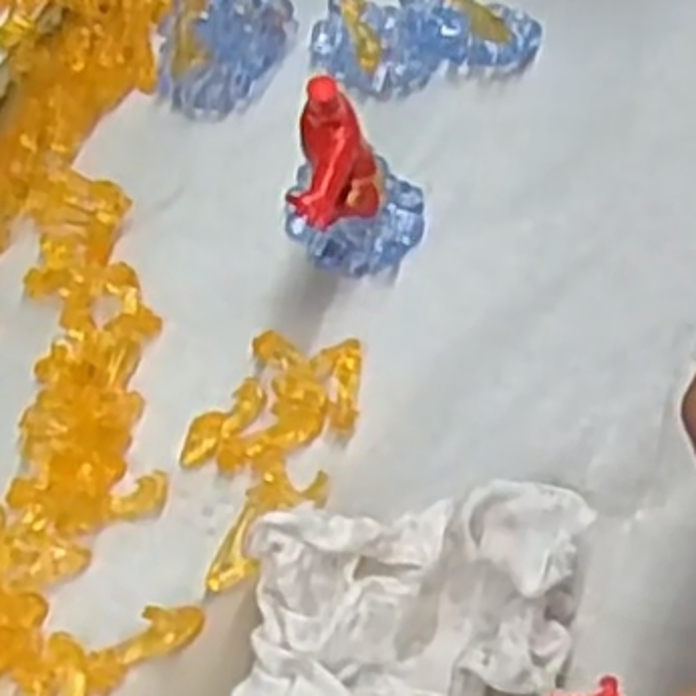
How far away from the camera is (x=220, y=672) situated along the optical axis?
24.6 cm

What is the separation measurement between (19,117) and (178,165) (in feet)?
0.135

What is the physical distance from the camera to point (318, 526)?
0.798 ft

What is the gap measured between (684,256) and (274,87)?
0.380 feet

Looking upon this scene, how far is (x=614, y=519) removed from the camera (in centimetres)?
26.1

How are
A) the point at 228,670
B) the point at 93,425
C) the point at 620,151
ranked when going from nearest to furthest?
the point at 228,670, the point at 93,425, the point at 620,151

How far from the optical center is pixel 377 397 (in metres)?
0.281

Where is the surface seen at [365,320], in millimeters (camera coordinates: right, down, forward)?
(4, -6, 294)

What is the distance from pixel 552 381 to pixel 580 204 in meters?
0.053

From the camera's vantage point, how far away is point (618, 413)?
27.3cm

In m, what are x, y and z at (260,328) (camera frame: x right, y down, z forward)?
(-0.020, -0.004, 0.291)

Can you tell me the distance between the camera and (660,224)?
0.305 m

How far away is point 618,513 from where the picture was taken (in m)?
0.262

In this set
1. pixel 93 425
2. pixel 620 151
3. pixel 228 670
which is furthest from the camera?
pixel 620 151

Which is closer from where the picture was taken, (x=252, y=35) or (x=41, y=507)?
(x=41, y=507)

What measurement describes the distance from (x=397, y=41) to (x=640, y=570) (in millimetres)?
160

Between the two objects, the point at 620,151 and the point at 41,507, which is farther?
the point at 620,151

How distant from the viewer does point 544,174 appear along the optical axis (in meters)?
0.317

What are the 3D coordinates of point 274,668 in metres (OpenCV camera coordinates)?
(-0.013, 0.057, 0.234)

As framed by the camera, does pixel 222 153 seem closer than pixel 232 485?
No

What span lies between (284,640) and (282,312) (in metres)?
0.084

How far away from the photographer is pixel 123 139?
331 millimetres

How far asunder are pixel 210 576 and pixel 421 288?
85 millimetres
